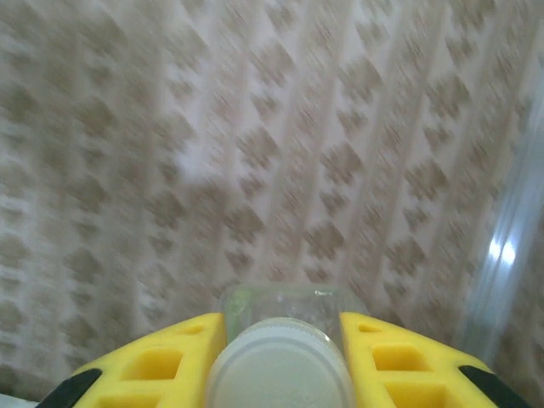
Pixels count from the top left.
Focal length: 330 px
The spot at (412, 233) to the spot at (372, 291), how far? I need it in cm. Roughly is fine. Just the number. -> 12
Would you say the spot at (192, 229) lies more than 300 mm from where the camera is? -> yes
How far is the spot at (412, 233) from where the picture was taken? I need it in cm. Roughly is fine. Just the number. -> 56
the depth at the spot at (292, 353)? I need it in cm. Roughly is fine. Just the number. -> 7
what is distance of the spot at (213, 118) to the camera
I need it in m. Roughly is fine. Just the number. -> 0.55
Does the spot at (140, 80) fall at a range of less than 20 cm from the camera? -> no
